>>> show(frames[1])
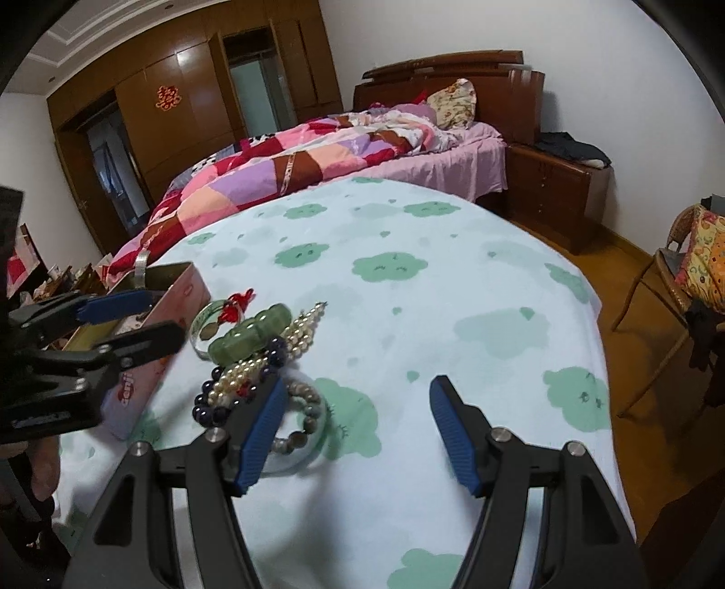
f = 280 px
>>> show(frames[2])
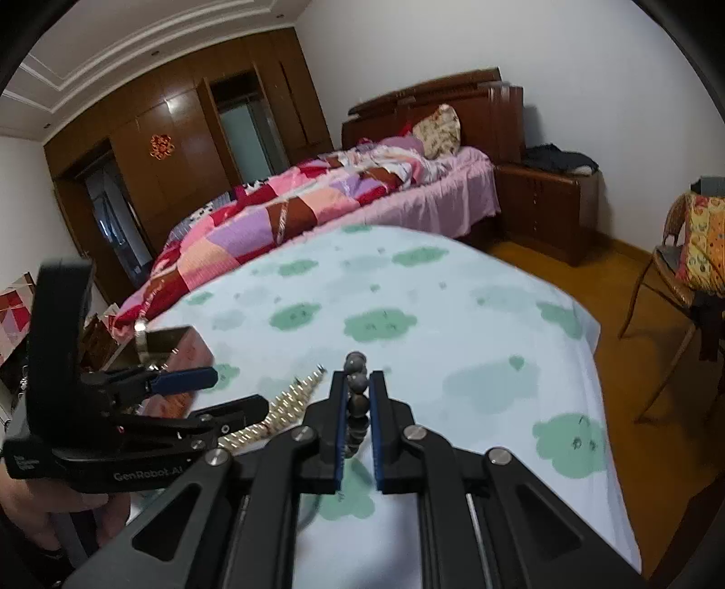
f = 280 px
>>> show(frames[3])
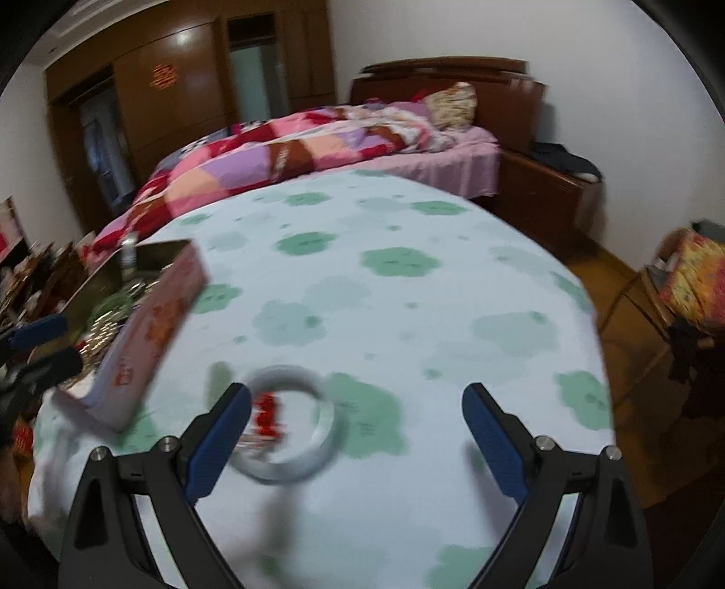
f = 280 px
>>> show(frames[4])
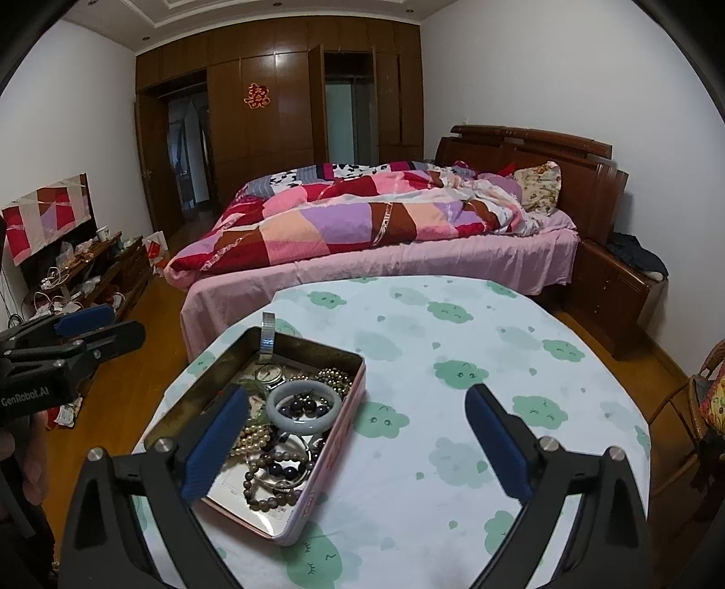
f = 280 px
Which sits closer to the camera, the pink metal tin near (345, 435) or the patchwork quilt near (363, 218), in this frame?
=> pink metal tin
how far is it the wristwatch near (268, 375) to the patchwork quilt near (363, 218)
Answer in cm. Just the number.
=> 79.0
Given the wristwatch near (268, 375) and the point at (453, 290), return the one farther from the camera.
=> point at (453, 290)
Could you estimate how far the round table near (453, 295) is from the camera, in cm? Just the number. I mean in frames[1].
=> 20.6
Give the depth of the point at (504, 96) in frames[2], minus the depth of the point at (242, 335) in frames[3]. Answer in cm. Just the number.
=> 81.4
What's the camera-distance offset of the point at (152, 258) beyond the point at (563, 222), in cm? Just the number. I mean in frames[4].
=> 99.5
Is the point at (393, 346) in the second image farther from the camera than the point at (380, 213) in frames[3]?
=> no
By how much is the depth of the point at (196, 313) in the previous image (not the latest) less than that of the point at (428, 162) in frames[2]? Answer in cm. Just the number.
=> 97.8
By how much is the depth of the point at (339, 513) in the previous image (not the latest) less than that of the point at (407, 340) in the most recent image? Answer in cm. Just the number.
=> 24.6
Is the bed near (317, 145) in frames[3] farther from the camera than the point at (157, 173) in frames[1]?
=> no
